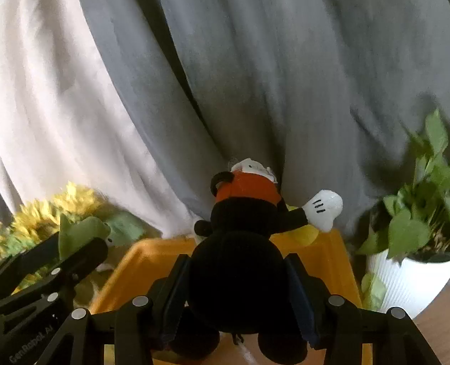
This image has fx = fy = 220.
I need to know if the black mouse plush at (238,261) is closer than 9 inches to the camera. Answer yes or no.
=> Yes.
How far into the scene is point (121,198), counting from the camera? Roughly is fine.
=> Maybe 14 inches.
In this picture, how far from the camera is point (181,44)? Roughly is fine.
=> Close to 9 inches.
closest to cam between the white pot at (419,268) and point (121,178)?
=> Closer: the white pot at (419,268)
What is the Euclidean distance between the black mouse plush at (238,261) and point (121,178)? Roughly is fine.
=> 12 inches or so.
